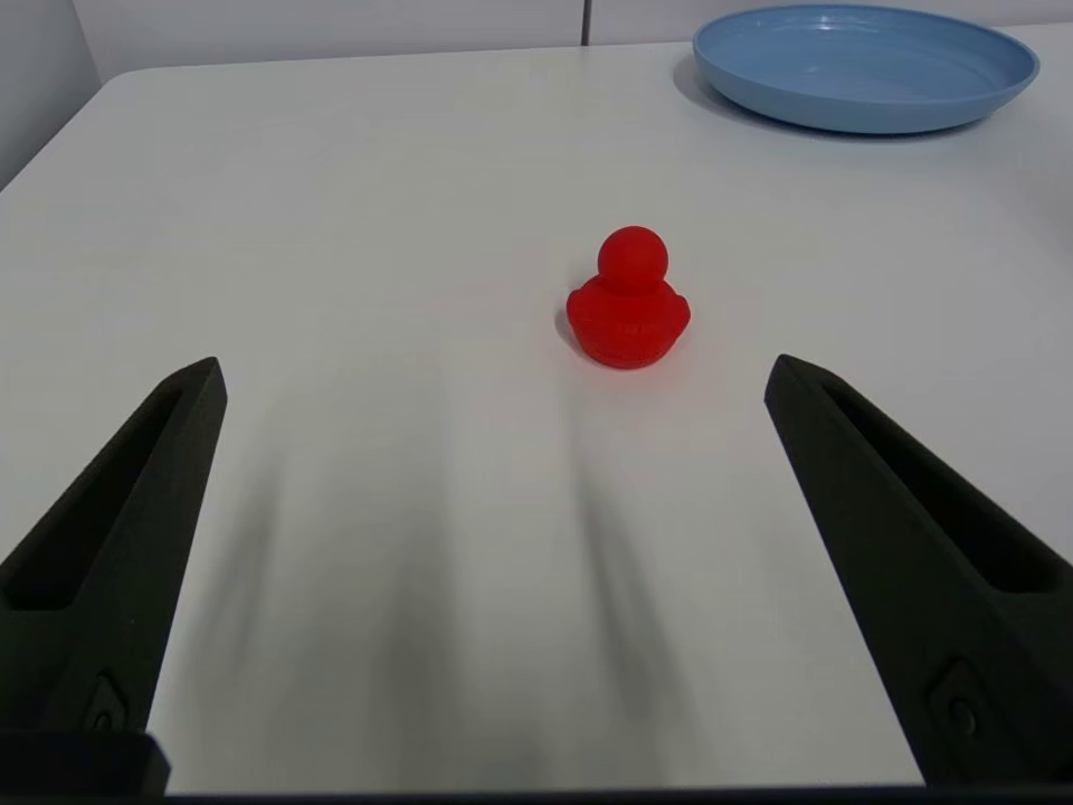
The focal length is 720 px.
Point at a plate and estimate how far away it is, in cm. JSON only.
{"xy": [839, 68], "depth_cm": 49.5}
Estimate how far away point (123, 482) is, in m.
0.093
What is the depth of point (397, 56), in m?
0.575
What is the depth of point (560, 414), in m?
0.258
